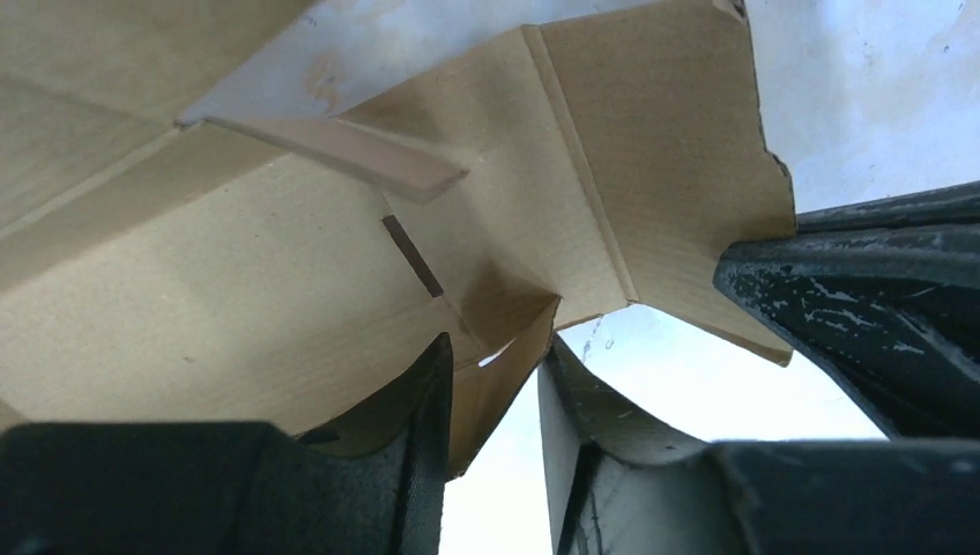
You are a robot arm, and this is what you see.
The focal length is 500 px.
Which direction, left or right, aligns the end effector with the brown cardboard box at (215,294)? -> left
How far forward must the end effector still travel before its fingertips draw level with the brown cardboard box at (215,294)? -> 17 millimeters
